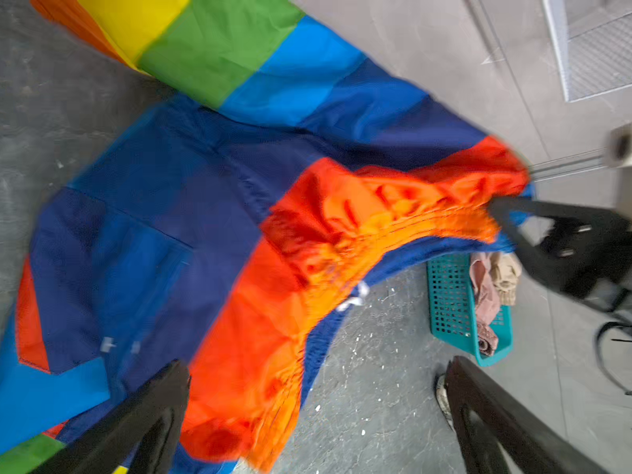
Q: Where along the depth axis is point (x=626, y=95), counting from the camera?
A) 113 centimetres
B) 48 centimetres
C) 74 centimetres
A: B)
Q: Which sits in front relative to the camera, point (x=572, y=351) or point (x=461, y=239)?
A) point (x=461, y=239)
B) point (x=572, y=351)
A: A)
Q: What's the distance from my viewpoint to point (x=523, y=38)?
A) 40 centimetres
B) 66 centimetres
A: A)
